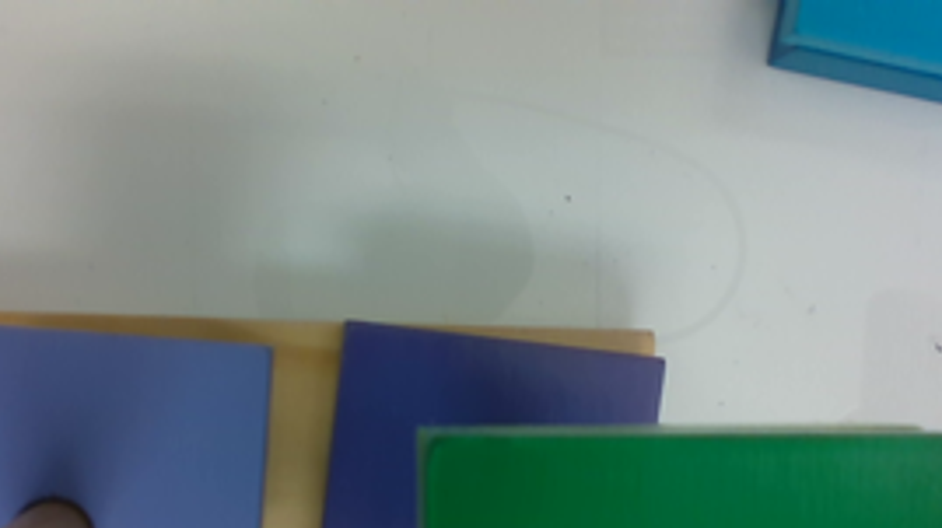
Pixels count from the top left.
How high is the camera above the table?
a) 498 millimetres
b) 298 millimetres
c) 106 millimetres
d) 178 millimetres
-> b
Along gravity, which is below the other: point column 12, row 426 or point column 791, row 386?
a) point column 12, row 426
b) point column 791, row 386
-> b
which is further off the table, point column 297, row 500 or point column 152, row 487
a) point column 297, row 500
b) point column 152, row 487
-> b
